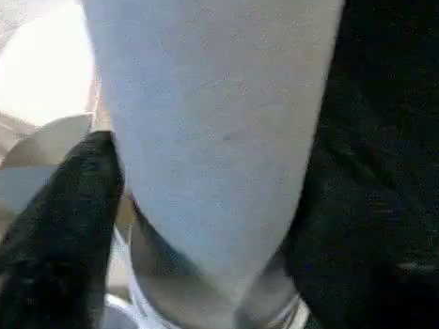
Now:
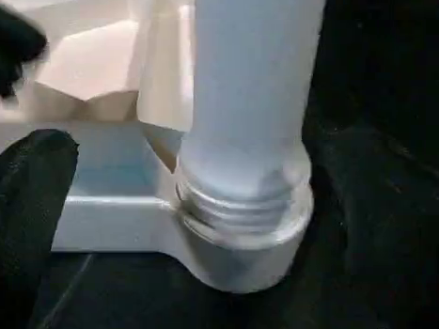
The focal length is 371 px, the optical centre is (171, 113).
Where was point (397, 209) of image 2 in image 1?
on the gripper
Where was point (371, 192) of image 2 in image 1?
on the gripper
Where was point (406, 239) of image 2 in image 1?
on the gripper
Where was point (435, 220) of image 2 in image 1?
on the gripper
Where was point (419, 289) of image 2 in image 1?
on the gripper
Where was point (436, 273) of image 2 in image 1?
on the gripper
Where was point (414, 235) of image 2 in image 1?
on the gripper
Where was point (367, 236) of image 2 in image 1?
on the gripper
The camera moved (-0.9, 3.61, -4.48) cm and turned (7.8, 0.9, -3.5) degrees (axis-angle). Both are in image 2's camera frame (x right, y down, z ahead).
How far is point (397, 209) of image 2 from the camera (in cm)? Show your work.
In image 1: it moves with the camera, so can't triangulate
Depth ≈ 7.8 cm
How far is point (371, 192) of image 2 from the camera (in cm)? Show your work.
In image 1: it moves with the camera, so can't triangulate
Depth ≈ 8.4 cm
